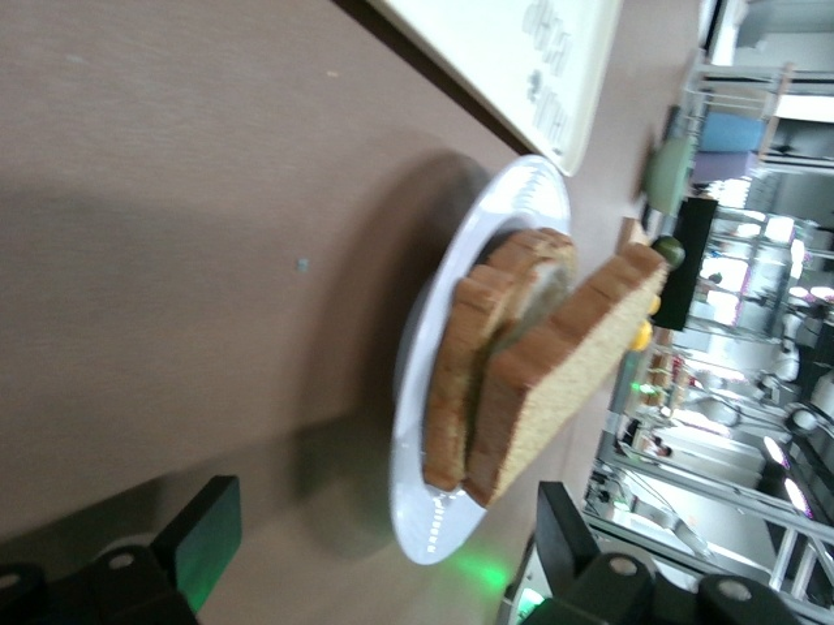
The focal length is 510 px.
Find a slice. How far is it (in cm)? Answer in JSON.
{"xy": [540, 380], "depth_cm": 19.8}
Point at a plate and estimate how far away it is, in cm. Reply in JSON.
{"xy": [433, 520], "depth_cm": 24.9}
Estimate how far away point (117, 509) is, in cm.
13.0
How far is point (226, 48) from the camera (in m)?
0.13
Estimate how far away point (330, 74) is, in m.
0.16
